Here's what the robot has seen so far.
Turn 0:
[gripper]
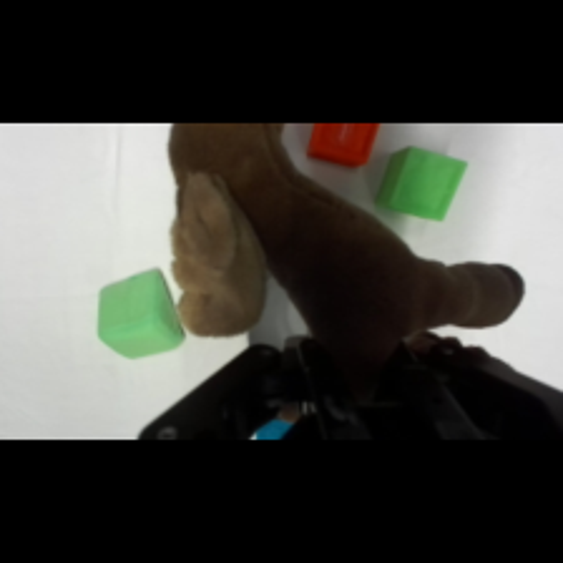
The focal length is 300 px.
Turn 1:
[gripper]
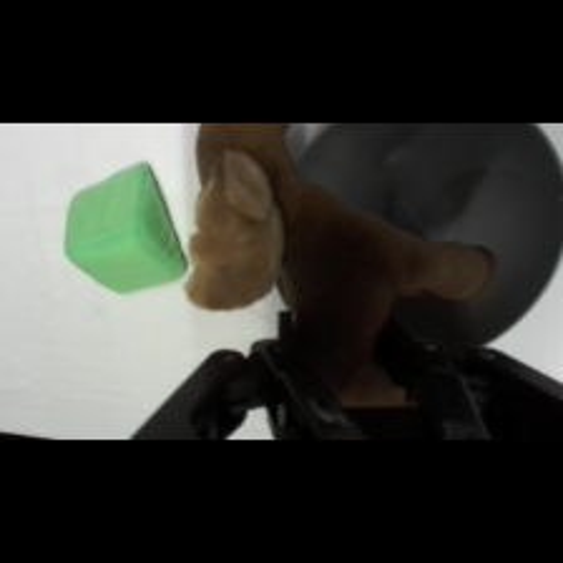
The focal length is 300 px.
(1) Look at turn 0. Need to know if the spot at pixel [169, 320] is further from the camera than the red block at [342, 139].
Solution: yes
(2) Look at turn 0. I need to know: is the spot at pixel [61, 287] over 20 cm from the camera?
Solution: yes
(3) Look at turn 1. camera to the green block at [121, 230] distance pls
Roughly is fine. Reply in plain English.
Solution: I'd say 23 cm.
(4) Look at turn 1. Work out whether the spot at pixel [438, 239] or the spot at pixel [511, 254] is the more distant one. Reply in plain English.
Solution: My answer is the spot at pixel [438, 239].
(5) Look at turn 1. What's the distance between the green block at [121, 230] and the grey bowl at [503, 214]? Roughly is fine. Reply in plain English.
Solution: Somewhere around 27 cm.
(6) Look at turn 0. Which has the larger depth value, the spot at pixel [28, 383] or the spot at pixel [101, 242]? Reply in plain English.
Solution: Looks like the spot at pixel [28, 383].
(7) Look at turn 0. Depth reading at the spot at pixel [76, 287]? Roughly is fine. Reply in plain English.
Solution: The spot at pixel [76, 287] sits about 37 cm away.
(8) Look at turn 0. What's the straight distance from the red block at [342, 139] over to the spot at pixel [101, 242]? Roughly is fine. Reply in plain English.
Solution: It comes to 29 cm.
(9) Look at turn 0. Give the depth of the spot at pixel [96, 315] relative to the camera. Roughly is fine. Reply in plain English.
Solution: Roughly 38 cm from the viewpoint.
